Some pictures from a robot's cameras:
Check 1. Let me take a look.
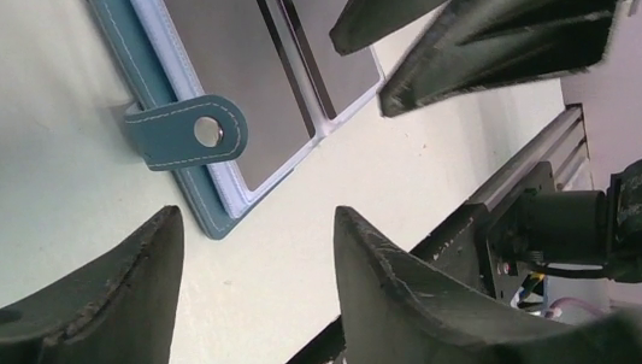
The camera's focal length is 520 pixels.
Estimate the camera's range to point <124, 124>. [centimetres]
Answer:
From where the picture was taken, point <124, 124> is about 17.4 cm away.
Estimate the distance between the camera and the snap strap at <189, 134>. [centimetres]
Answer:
From where the picture was taken, the snap strap at <189, 134> is about 15.8 cm away.
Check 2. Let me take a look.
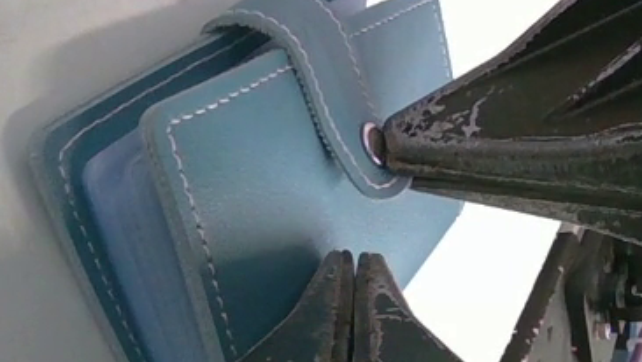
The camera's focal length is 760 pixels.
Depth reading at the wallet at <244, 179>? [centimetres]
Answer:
The depth of the wallet at <244, 179> is 12.5 cm.
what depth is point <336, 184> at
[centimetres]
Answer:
The camera sees point <336, 184> at a depth of 14.8 cm.
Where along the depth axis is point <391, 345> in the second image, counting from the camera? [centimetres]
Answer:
Point <391, 345> in the second image is at a depth of 9.5 cm.
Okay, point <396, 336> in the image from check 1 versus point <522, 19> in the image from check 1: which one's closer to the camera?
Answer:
Between point <396, 336> in the image from check 1 and point <522, 19> in the image from check 1, the one that comes first in depth is point <396, 336> in the image from check 1.
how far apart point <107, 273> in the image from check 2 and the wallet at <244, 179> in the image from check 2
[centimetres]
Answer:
The 3D distance between point <107, 273> in the image from check 2 and the wallet at <244, 179> in the image from check 2 comes to 2.6 cm.
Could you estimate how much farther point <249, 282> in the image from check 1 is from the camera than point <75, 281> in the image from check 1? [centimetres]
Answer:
From the viewpoint, point <249, 282> in the image from check 1 is farther than point <75, 281> in the image from check 1 by approximately 13.4 cm.
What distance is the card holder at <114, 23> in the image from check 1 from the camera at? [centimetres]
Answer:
Looking through the camera, the card holder at <114, 23> in the image from check 1 is about 16.6 cm away.
